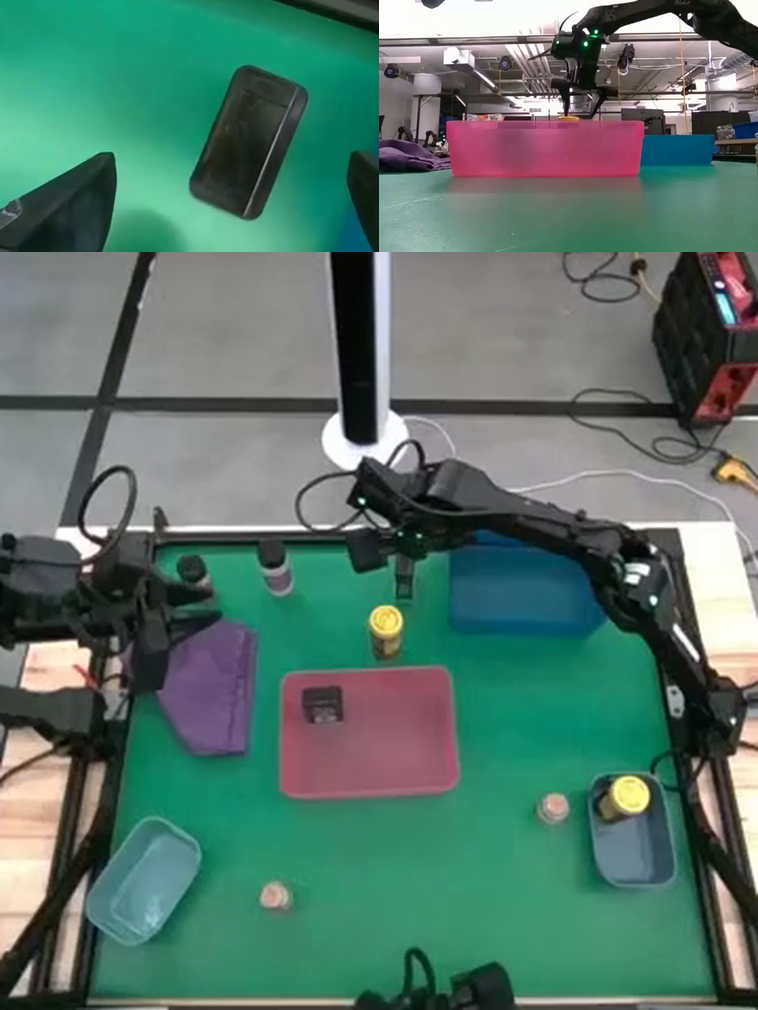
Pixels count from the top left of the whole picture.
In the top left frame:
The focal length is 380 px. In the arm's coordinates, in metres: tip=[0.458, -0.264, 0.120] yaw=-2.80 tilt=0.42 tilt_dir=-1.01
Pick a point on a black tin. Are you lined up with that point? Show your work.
Black tin: at (250, 142)
Going straight down, the gripper lands at: (242, 159)
Gap right in the picture: about 0.003 m
Gap up in the picture: about 0.006 m
Picture right, in the arm's axes = (cos(yaw), sin(yaw)) = (cos(-2.80), sin(-2.80)) = (-0.942, -0.335)
Picture up, in the arm's axes = (-sin(yaw), cos(yaw)) = (0.335, -0.942)
Move = gap right * picture right + gap up * picture up = 0.003 * (-0.942, -0.335) + 0.006 * (0.335, -0.942) = (-0.001, -0.007) m
Target = tip + move = (0.458, -0.264) + (-0.001, -0.007) = (0.457, -0.271) m
Distance to move = sqrt((-0.001)^2 + (-0.007)^2) = 0.007 m
Lined up (within 0.02 m)? 0.007 < 0.02, so yes
